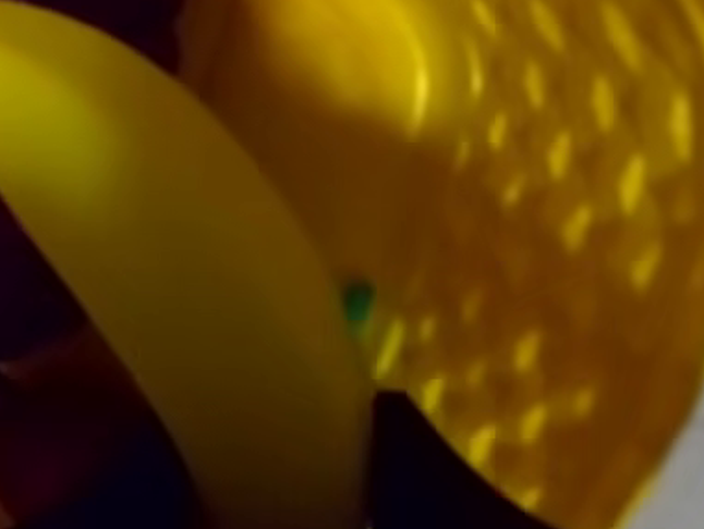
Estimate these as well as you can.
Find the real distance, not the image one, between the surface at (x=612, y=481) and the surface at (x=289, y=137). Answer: About 117 millimeters apart.
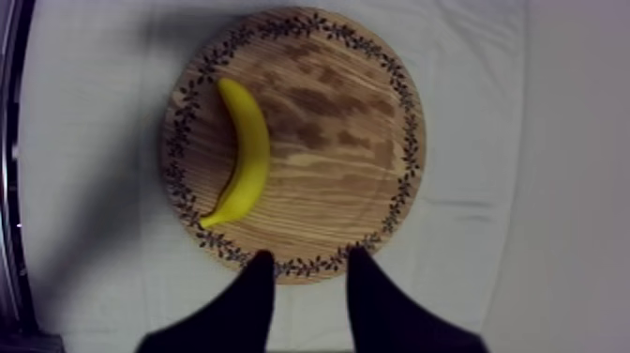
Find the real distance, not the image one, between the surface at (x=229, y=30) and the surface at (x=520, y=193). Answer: About 489 millimeters apart.
